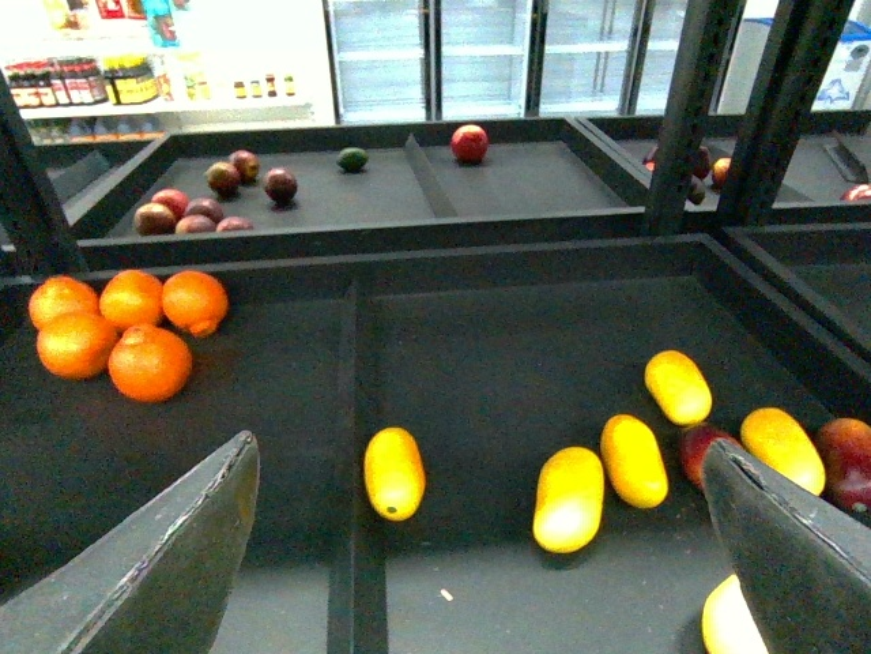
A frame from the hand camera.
Q: How far should the jaws open to grab the mango at pixel (395, 470), in centimeters? Leave out the unit.
A: 6.4
